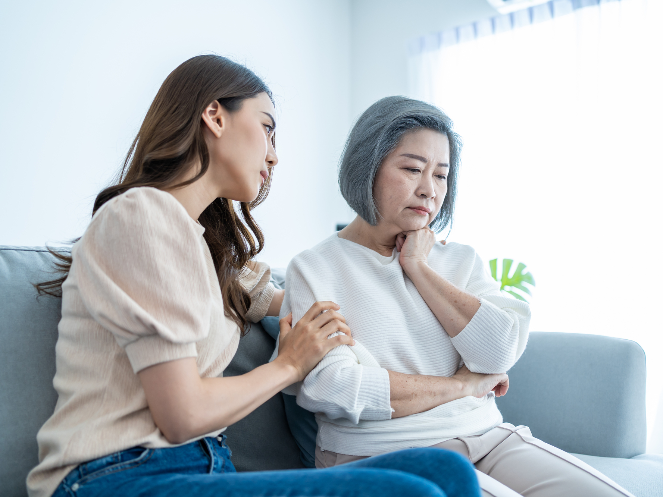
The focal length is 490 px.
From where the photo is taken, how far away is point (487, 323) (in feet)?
3.62

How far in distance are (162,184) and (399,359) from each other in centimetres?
65

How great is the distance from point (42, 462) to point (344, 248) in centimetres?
81

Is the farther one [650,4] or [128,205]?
[650,4]

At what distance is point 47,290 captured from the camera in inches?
42.5

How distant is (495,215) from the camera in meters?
3.26

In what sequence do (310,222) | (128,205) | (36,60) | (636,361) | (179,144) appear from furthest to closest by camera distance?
(310,222)
(36,60)
(636,361)
(179,144)
(128,205)

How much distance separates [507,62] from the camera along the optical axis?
3.20 metres

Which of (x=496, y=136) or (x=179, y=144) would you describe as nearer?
(x=179, y=144)

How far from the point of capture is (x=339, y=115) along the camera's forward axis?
3933 millimetres

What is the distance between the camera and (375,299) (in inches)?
47.3

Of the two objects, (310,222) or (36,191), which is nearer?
(36,191)

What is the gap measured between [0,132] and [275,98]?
1.82 meters

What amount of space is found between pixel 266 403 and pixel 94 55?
1870 millimetres

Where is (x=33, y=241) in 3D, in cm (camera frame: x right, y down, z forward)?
(-124, -3, 208)

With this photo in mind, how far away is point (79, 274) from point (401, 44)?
3.47 meters

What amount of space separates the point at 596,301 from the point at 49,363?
2.83 metres

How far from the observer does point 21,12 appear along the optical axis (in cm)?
203

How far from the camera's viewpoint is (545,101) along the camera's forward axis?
3.08m

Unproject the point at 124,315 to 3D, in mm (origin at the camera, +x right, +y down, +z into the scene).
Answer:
(-306, 99, 735)

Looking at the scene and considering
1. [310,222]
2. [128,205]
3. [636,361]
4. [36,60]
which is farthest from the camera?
[310,222]

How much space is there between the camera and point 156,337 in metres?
0.75

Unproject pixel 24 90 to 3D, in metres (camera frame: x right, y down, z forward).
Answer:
(-1.26, -0.65, 2.05)
